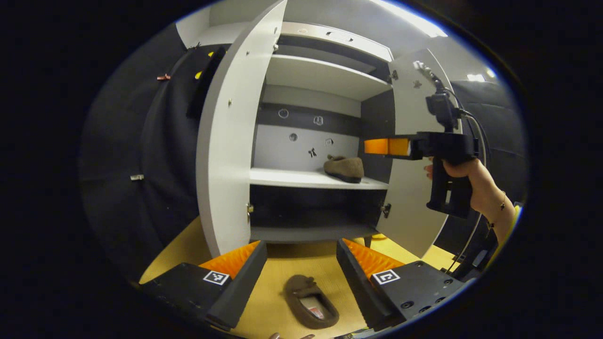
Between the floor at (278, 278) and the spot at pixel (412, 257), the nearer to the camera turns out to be the floor at (278, 278).
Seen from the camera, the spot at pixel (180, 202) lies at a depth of 0.742 m.
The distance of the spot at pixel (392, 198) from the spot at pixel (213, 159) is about 0.524 m.
